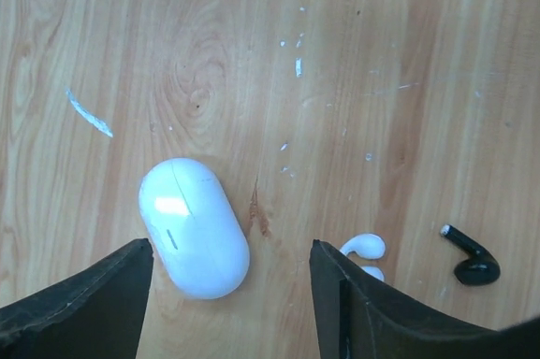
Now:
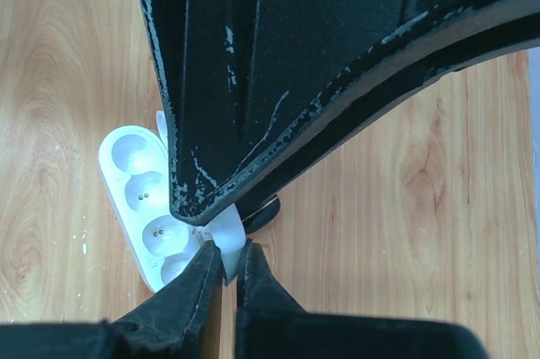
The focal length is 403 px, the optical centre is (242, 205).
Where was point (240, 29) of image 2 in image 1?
moved
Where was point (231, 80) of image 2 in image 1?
moved
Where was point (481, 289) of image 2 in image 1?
out of view
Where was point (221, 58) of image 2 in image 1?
moved
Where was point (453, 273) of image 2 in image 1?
out of view
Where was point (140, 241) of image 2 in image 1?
moved
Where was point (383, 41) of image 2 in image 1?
moved
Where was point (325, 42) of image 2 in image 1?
moved
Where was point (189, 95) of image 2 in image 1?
moved
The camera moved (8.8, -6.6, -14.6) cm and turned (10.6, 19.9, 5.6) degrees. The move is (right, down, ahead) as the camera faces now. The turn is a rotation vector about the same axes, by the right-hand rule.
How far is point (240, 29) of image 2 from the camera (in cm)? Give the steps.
Match in image 1: it moved, so can't triangulate
Depth by eye ≈ 9.1 cm
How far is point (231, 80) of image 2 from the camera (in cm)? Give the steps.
Match in image 1: it moved, so can't triangulate
Depth by eye ≈ 9.7 cm
